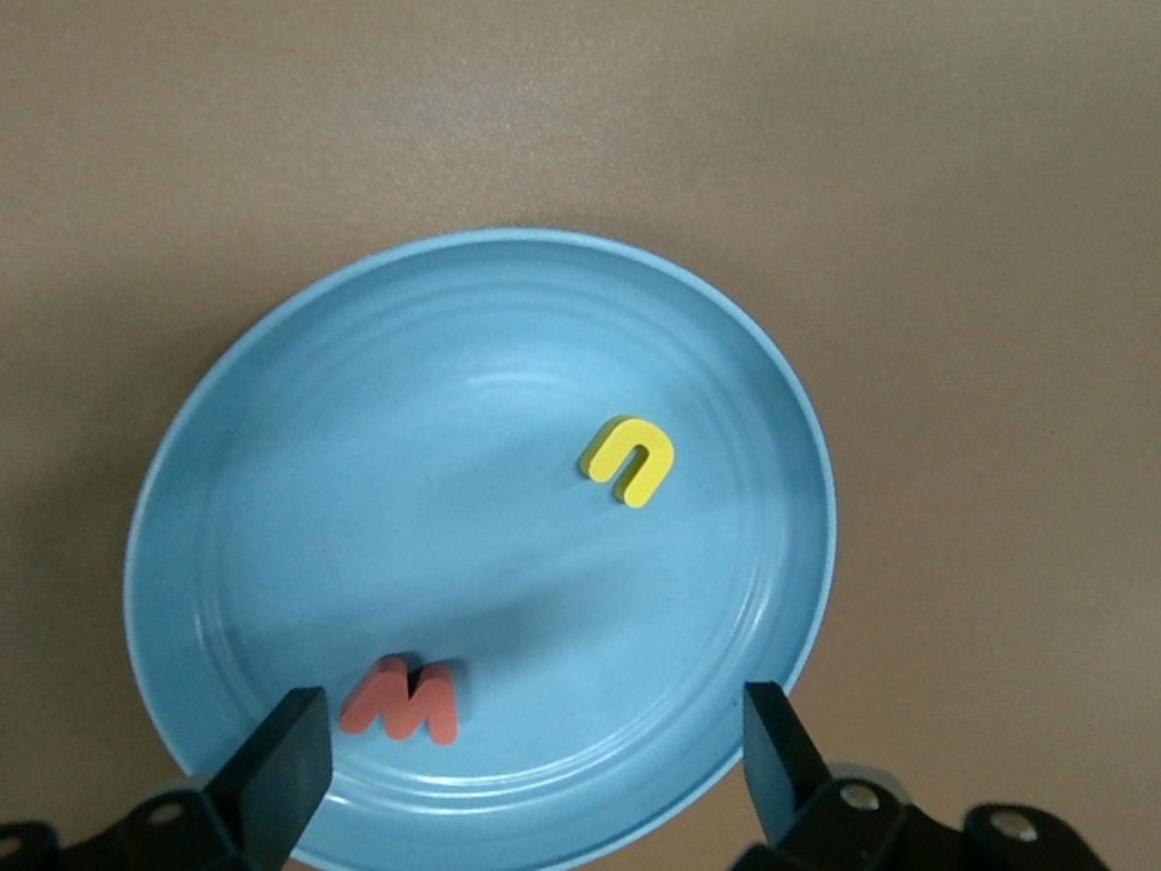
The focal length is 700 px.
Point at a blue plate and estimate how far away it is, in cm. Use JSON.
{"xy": [365, 494], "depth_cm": 19.6}
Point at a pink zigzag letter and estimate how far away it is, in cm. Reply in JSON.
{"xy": [381, 694], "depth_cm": 20.6}
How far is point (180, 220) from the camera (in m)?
0.171
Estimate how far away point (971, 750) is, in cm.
29.7
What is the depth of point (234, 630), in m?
0.190
